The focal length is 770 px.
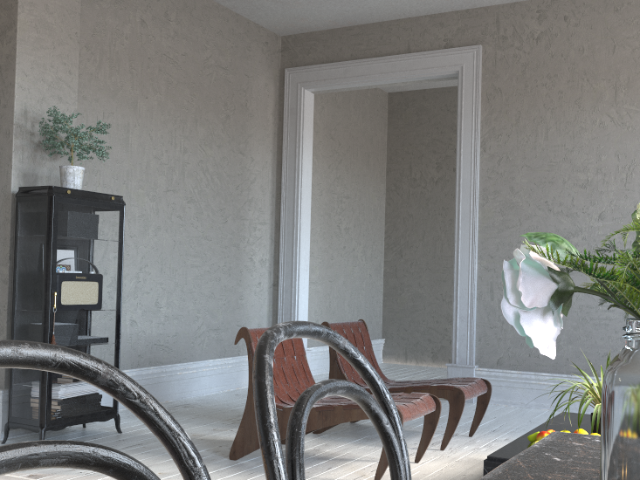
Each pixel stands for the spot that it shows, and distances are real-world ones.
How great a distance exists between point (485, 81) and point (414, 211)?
9.83 ft

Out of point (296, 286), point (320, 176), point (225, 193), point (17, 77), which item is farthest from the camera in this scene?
point (320, 176)

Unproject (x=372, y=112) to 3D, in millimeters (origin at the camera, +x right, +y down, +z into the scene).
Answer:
(621, -1506, 9145)

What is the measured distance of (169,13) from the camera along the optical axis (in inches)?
243

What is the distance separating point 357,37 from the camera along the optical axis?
706 cm

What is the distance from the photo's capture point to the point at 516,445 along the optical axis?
10.6ft

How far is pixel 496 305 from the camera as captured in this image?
20.5 ft

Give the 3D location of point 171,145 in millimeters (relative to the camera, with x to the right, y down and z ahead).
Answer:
(-1156, -739, 6169)

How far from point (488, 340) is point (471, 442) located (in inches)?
66.2

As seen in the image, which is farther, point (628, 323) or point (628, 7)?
point (628, 7)

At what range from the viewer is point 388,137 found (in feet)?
31.0

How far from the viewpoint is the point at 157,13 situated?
19.8 ft

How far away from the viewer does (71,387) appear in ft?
14.8

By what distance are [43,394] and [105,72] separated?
7.80 feet

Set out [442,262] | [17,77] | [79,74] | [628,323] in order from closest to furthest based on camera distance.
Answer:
[628,323] → [17,77] → [79,74] → [442,262]

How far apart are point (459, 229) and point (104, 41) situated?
3.09 meters

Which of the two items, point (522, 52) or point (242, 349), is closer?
point (522, 52)

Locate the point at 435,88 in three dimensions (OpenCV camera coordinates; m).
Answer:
(1.37, -1.80, 9.19)

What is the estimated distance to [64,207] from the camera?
4.48 metres

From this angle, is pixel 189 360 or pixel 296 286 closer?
pixel 189 360

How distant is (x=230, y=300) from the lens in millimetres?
6807

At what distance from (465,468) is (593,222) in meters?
2.67

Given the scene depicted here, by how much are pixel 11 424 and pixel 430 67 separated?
14.0 feet
